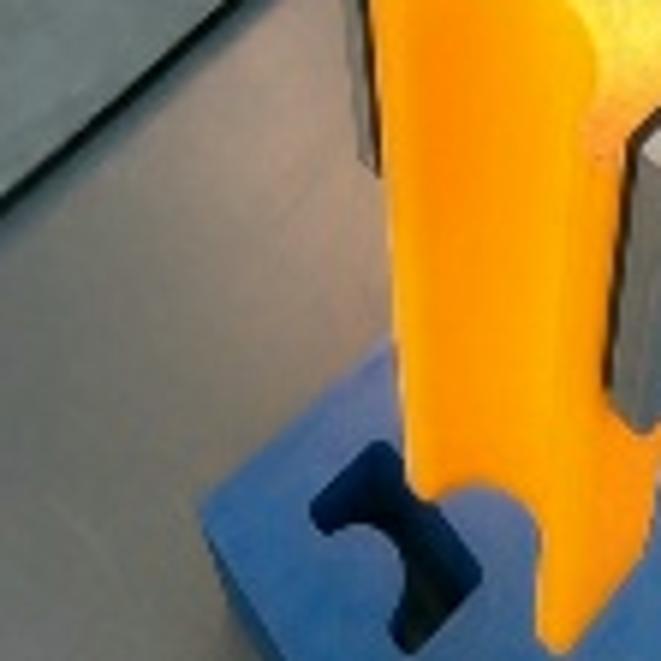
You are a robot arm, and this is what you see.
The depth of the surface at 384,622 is 273 millimeters.
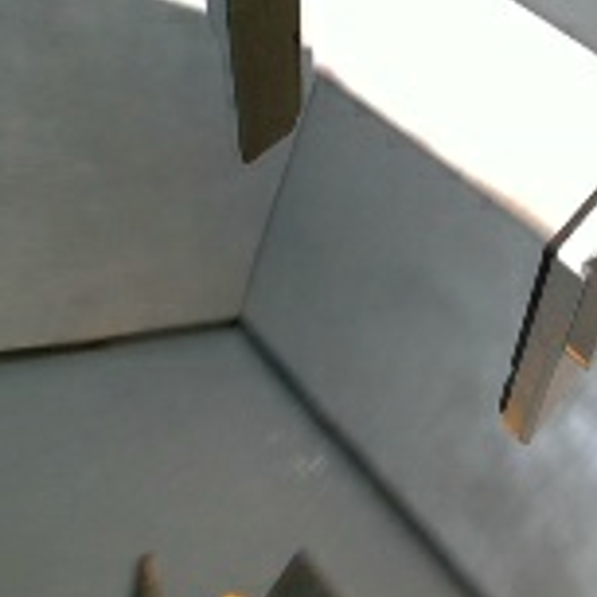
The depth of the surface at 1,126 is 420 millimeters.
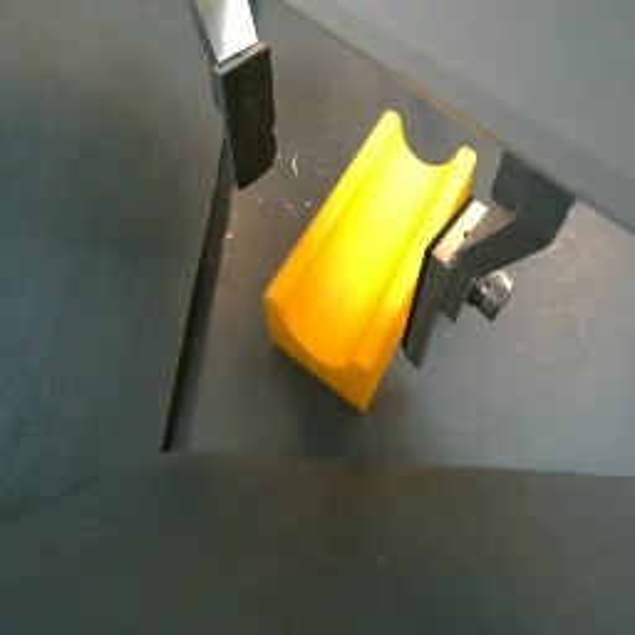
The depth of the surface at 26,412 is 119 millimeters.
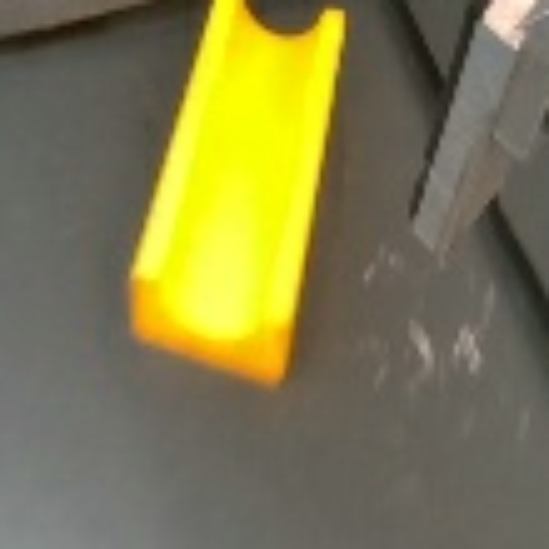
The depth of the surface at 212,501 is 231 millimeters.
